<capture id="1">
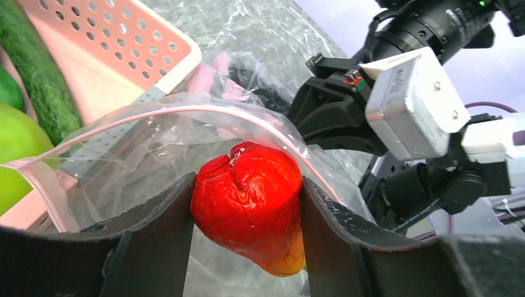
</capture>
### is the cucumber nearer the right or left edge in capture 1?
Left.

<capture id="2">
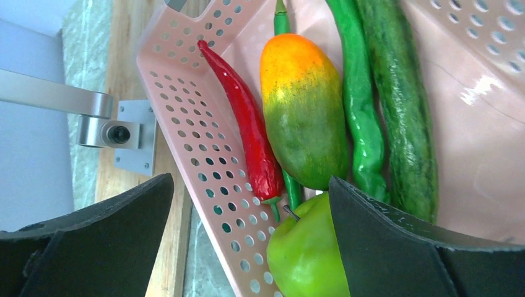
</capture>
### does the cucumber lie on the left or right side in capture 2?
Right.

